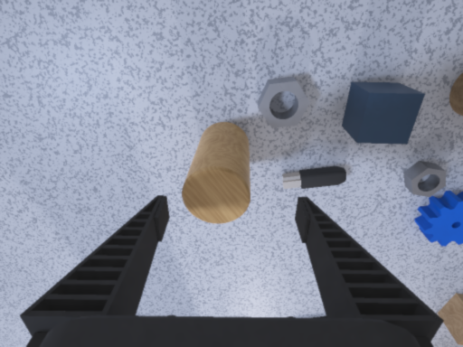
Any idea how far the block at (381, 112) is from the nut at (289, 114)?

My estimate is 60 millimetres.

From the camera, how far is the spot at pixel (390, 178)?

Approximately 240 millimetres.

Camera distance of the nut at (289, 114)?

The camera is 205 millimetres from the nut at (289, 114).

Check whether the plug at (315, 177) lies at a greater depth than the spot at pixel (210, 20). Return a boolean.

true

